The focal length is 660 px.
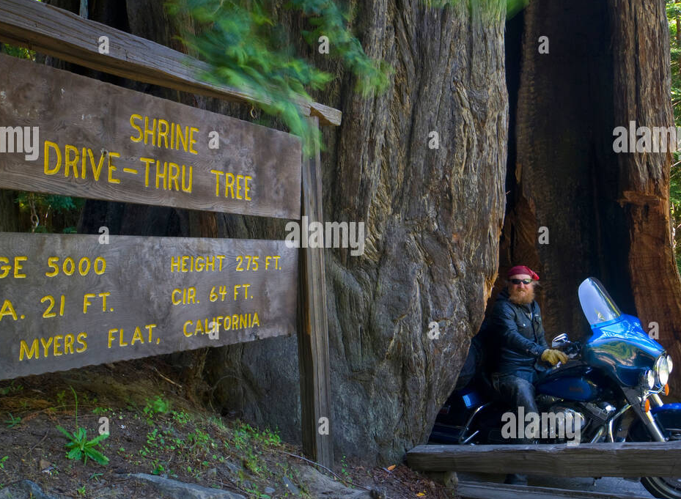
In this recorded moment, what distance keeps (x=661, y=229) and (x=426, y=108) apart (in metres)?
3.94

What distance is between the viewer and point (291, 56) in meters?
4.75

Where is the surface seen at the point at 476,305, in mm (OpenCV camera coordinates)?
(1198, 498, 5842)

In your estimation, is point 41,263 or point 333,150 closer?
point 41,263

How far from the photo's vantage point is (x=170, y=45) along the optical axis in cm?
473

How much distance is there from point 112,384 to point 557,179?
675 cm

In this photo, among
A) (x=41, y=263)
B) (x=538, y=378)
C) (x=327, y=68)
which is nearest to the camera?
(x=41, y=263)

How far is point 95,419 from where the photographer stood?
3384mm

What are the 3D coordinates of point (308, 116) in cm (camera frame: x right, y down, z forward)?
(-20, -86, 428)

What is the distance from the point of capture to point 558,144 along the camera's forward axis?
29.5 ft

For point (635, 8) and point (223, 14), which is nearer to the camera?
point (223, 14)

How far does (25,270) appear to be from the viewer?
2.60m

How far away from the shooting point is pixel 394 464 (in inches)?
208

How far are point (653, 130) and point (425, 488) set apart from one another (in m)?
5.02

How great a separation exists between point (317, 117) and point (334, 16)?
2.40 feet

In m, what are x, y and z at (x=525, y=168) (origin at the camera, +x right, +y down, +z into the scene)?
(2.50, -1.10, 9.07)

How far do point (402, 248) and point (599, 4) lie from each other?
5.67 meters

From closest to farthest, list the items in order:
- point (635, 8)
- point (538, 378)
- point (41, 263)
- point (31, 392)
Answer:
point (41, 263)
point (31, 392)
point (538, 378)
point (635, 8)

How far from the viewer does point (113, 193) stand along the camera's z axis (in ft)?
9.72

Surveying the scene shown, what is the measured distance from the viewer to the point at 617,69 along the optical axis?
25.8 feet

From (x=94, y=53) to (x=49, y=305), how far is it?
1141 millimetres

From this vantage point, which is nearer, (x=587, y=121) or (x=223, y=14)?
(x=223, y=14)

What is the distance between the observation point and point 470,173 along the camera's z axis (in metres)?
5.76
